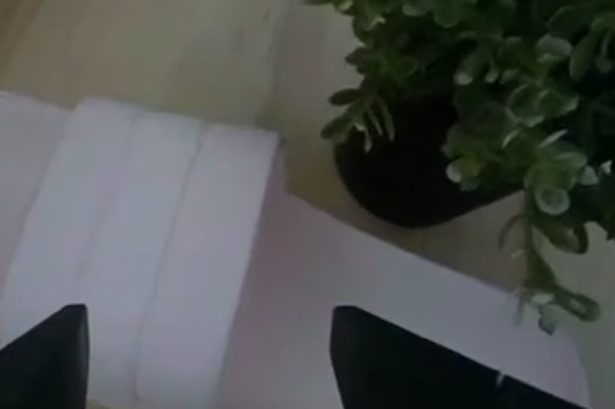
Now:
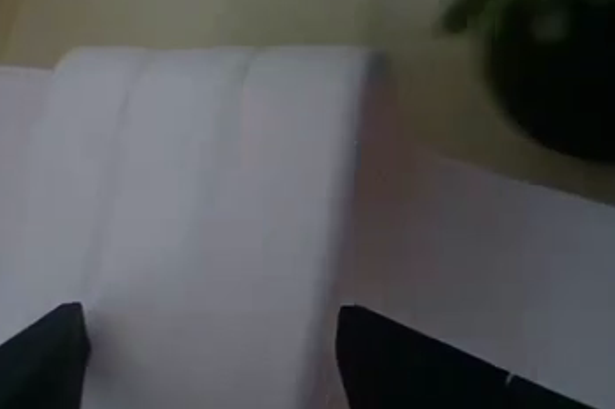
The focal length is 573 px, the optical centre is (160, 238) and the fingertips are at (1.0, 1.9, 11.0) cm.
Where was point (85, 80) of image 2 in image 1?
[94, 124]
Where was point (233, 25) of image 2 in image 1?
[175, 91]
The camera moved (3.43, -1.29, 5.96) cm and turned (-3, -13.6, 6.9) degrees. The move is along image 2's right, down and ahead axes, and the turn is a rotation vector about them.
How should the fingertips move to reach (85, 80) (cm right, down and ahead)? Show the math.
Same point in image 1: (94, 124)
Lens distortion: small
Corrected for the turn = (94, 124) rotated by (3, 13.6, -6.9) degrees = (215, 93)
Parallax in x = 215 - 85 = 130 px
Pixels from centre = 215 - 160 = 55 px
Depth = (focal length * move right - pixels from centre * move ahead) / parallax = (573 * 3.43 - 55 * 5.96) / 130 = (1965.39 - 327.8) / 130 = 1637.59 / 130 = 12.6 cm
Right of the camera = (x - centre x) * depth / focal length = (85 - 160) * 12.6 / 573 = -1.6 cm
Down from the camera = (y - centre y) * depth / focal length = (80 - 238) * 12.6 / 573 = -3.5 cm
From the fingertips = (right, down, depth) - fingertips = (-1.6, -3.5, 12.6) - (1.0, 1.9, 11.0) = (-2.6, -5.4, 1.6) cm
Is that point where the fingertips would close? no
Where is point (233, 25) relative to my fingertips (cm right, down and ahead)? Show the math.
Same point in image 1: (175, 91)
Lens distortion: small
Corrected for the turn = (175, 91) rotated by (3, 13.6, -6.9) degrees = (295, 44)
Parallax in x = 295 - 233 = 62 px
Pixels from centre = 295 - 160 = 135 px
Depth = (focal length * move right - pixels from centre * move ahead) / parallax = (573 * 3.43 - 135 * 5.96) / 62 = (1965.39 - 804.6) / 62 = 1160.79 / 62 = 18.7 cm
Right of the camera = (x - centre x) * depth / focal length = (233 - 160) * 18.7 / 573 = 2.4 cm
Down from the camera = (y - centre y) * depth / focal length = (25 - 238) * 18.7 / 573 = -7.0 cm
From the fingertips = (right, down, depth) - fingertips = (2.4, -7.0, 18.7) - (1.0, 1.9, 11.0) = (1.4, -8.9, 7.7) cm
Is that point where the fingertips would close? no
